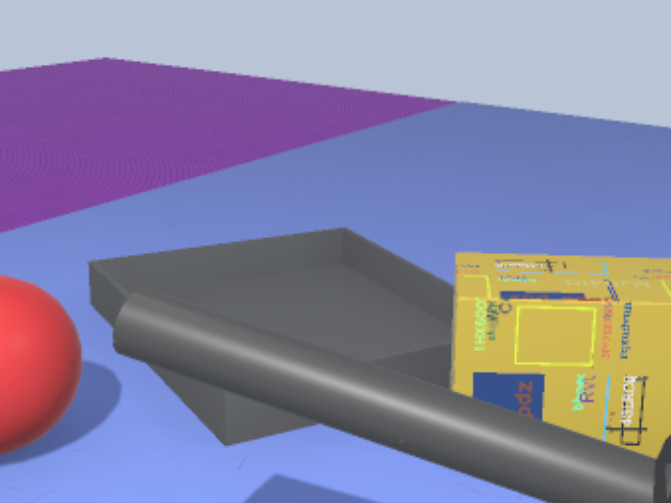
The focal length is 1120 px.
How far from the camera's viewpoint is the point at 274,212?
92.4 cm

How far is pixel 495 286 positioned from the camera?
504 mm

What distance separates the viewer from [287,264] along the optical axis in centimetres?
76.9

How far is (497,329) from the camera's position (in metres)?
0.492
